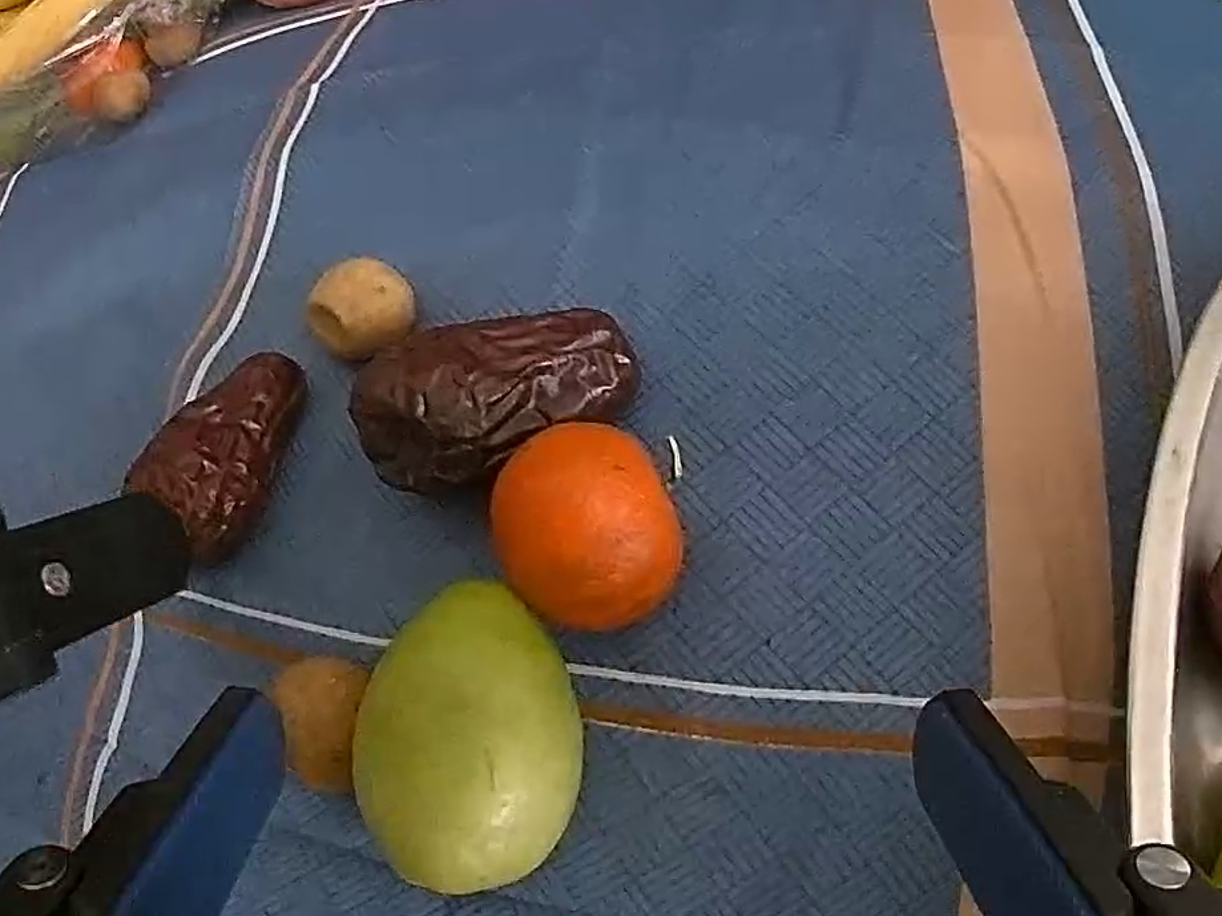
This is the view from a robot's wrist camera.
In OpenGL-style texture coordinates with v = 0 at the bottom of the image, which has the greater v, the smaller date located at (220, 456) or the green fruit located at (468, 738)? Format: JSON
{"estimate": "the smaller date"}

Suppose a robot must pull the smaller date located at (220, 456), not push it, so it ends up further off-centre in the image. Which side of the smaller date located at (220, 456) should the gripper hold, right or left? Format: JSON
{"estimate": "left"}

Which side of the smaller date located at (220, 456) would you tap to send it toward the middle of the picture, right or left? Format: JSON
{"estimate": "left"}

